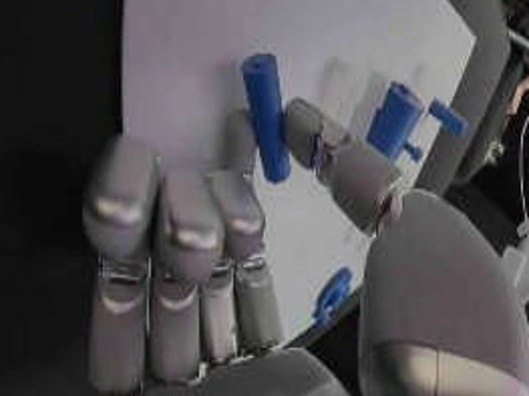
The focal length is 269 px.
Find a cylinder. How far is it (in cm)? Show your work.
Position in the image: (268, 116)
Opposite edges: (257, 55), (278, 184)
Span in pixels = sqrt((278 - 257)^2 + (184 - 55)^2) = 131 px
True span ≈ 5.5 cm
Distance = focal length * true span / span in pixels = 269 * 5.5 / 131 = 11.3 cm
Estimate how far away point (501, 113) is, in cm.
115.8
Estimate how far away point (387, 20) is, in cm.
15.4
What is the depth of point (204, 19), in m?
0.089
